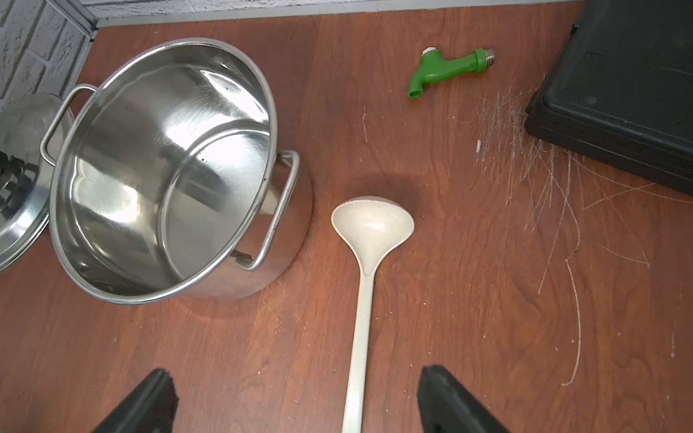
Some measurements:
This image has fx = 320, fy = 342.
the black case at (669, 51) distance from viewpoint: 351 millimetres.
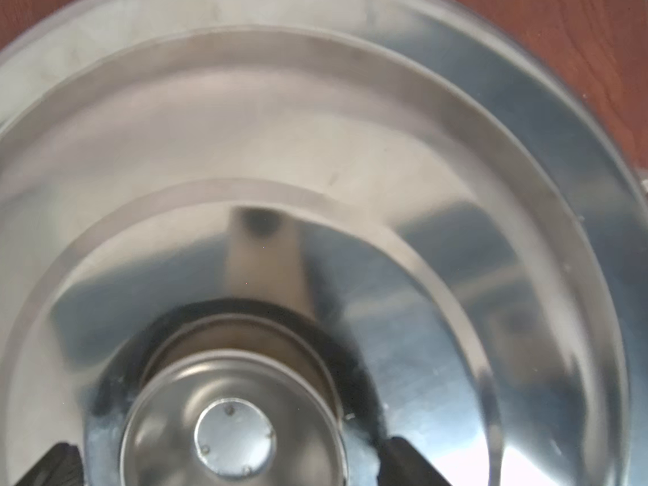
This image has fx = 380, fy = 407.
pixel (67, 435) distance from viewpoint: 108 millimetres.
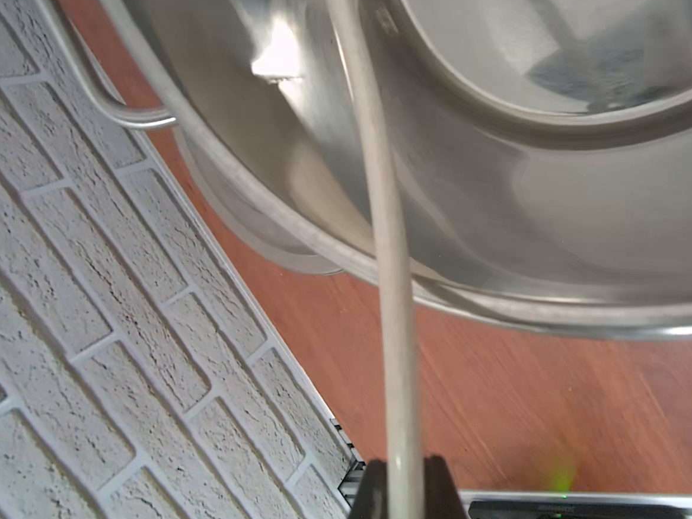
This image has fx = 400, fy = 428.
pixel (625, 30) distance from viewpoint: 171 millimetres.
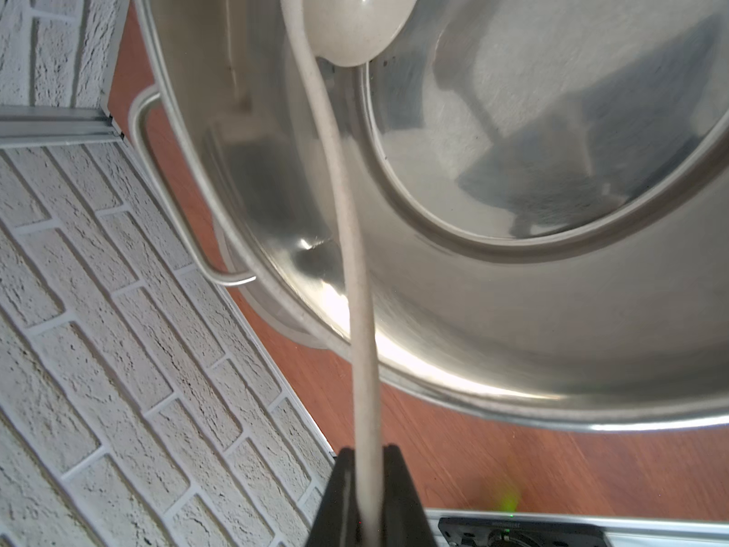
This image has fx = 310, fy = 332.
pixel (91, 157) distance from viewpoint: 495 millimetres.
